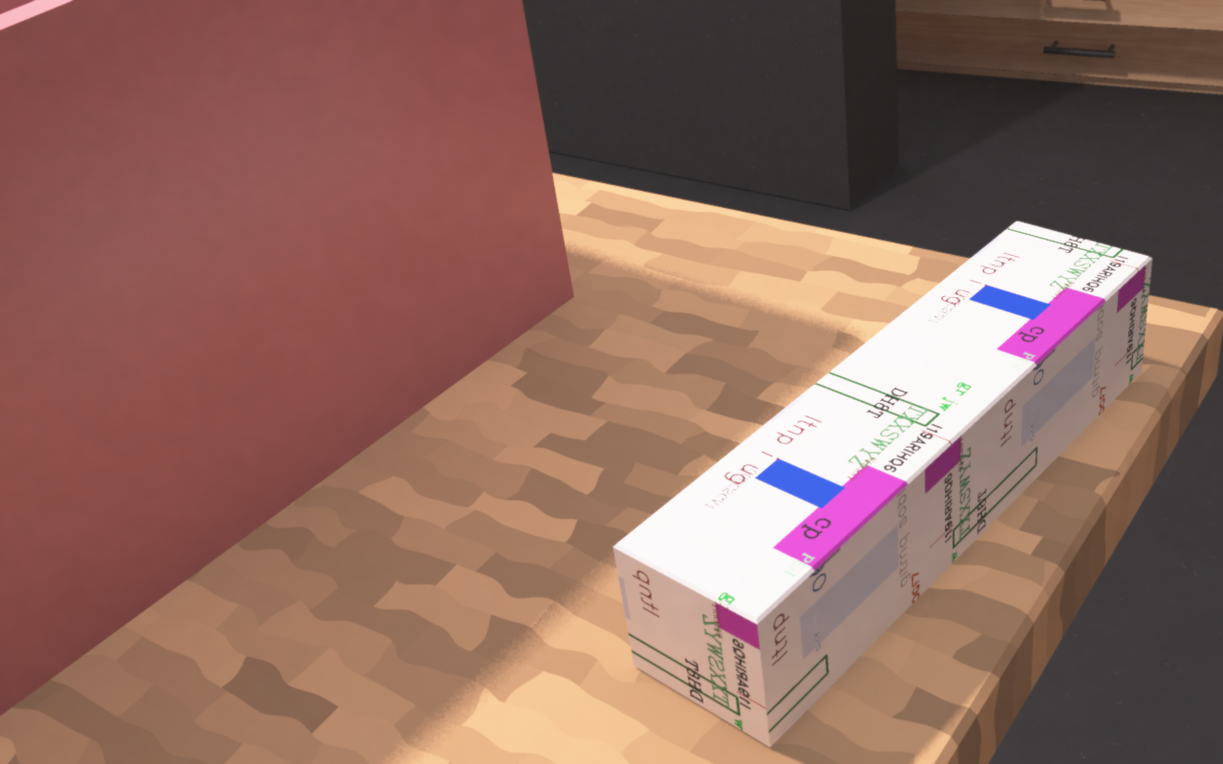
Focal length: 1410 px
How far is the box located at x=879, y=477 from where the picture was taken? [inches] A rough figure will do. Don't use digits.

fourteen inches

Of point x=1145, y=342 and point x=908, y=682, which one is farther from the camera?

point x=1145, y=342

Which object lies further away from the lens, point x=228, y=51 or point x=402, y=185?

point x=402, y=185

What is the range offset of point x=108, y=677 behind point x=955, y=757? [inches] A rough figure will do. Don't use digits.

two inches

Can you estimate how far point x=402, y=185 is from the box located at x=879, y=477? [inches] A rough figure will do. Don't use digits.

seven inches

